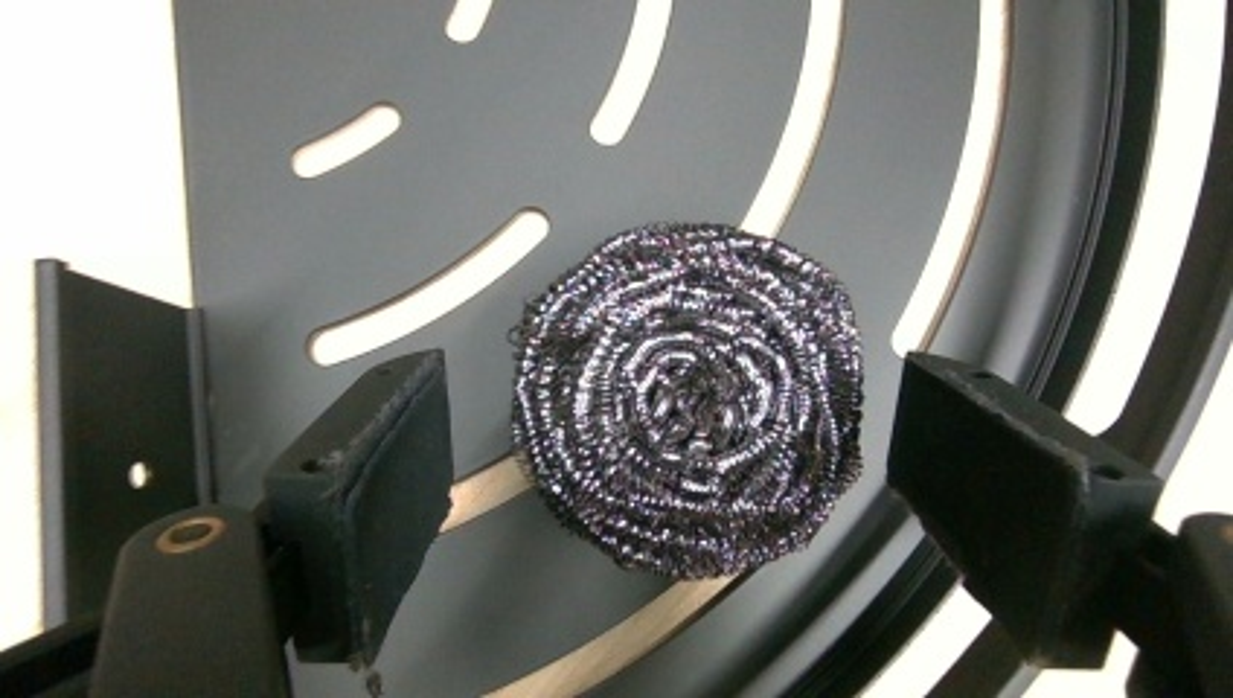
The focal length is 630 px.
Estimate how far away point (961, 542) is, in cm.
8.3
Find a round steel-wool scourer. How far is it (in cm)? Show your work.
Position in the image: (687, 385)
Edges: (686, 225), (686, 577)
Apparent size = 577 - 225 = 352 px
Actual size ≈ 5.5 cm
Distance = focal length * actual size / apparent size = 630 * 5.5 / 352 = 9.8 cm
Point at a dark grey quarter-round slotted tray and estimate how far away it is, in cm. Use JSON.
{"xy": [318, 245], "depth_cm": 13.6}
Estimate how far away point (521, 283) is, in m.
0.136
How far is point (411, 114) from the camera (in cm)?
14.1
